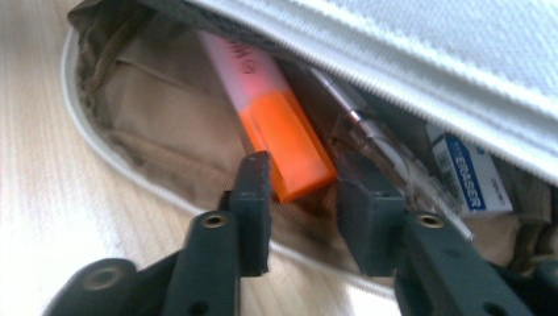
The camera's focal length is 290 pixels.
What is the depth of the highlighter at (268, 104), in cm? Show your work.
Real size ≈ 2.0 cm
Endpoints: (241, 118), (292, 93)
Size in the image = √((292 - 241)² + (118 - 93)²) = 57 px
Distance = focal length × real size / size in the image = 290 × 2.0 / 57 = 10.2 cm
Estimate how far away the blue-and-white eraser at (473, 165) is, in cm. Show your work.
Real size ≈ 2.1 cm
Endpoints: (441, 179), (491, 158)
Size in the image = √((491 - 441)² + (179 - 158)²) = 54 px
Distance = focal length × real size / size in the image = 290 × 2.1 / 54 = 11.3 cm
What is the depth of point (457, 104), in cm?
6.1
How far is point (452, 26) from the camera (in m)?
0.055
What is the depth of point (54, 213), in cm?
11.7
